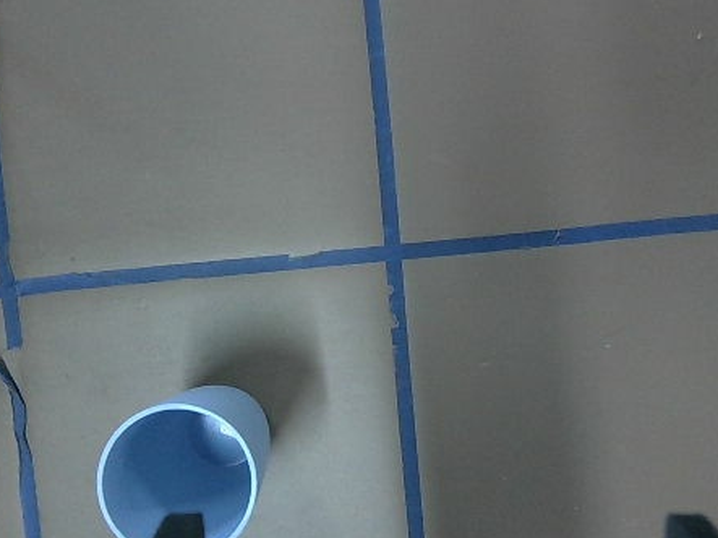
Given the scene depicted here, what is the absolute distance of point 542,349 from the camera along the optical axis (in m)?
0.462

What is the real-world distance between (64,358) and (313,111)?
220 millimetres

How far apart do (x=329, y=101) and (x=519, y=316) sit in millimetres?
176

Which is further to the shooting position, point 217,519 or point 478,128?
point 478,128

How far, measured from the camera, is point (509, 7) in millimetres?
453

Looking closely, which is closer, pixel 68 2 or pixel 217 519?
pixel 217 519

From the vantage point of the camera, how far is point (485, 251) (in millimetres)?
461

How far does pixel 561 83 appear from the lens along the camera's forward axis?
45.4 cm

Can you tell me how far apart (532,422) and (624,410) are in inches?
2.24

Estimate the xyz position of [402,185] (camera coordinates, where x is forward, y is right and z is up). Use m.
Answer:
(0.461, 0.027, 0.051)

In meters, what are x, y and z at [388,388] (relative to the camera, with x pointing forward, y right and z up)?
(0.468, 0.018, -0.074)

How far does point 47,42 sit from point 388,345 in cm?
28.1

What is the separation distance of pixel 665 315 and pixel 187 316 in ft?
0.967

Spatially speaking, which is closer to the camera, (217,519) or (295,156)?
(217,519)

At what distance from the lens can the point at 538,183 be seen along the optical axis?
0.458 m

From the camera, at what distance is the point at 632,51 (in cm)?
45.1

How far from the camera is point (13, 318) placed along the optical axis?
1.558 ft

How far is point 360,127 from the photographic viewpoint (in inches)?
18.13

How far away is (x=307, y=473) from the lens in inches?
18.62

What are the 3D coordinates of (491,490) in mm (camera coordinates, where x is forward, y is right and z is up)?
(468, 83, -138)

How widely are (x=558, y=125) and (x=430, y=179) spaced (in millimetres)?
84
